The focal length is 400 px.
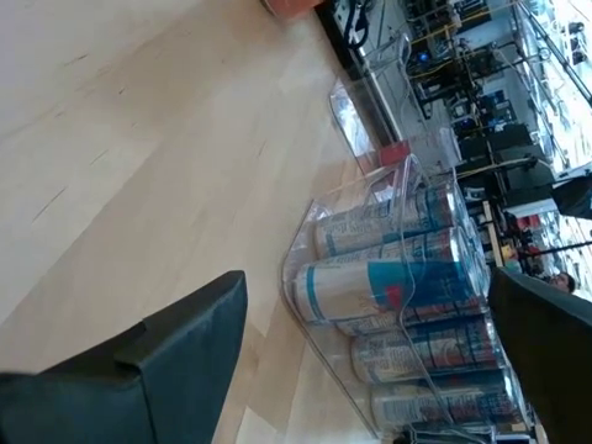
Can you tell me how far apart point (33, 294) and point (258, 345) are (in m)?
0.146

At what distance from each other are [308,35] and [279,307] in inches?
15.46

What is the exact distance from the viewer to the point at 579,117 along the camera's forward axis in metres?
3.676

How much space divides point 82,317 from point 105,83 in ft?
0.414

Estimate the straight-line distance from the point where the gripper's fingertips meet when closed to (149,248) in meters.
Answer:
0.150

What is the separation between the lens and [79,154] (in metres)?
0.202

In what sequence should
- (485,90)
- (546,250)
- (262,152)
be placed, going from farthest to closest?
(485,90)
(546,250)
(262,152)

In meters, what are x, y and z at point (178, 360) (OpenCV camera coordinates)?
(-0.020, 0.023, 0.069)

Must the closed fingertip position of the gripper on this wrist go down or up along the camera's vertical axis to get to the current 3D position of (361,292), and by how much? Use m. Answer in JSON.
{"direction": "down", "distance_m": 0.034}

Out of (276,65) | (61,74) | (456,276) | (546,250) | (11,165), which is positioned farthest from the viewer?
(546,250)

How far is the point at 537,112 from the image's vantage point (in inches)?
147.04

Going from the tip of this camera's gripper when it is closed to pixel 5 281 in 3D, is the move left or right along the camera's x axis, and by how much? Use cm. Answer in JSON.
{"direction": "left", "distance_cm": 13.0}

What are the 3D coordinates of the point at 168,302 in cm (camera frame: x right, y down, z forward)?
(-6.9, 4.4, 22.4)

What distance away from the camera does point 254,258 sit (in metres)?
0.301

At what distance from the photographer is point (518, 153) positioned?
3391mm

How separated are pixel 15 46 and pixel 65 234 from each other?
8.8 centimetres

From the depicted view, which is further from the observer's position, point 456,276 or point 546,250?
point 546,250

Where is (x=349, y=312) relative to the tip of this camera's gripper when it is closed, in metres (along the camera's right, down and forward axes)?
(0.022, 0.052, 0.199)

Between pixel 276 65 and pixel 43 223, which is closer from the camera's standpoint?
pixel 43 223

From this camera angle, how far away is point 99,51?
228mm

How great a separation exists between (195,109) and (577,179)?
121.43 inches

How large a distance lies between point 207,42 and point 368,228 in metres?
0.199

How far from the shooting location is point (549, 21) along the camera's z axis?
150.23 inches

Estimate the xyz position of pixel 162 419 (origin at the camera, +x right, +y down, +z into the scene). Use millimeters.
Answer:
(-21, 31, 65)

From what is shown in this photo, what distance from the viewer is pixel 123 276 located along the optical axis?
20.4 centimetres

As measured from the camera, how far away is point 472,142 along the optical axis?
3648 mm

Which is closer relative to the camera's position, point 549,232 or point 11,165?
point 11,165
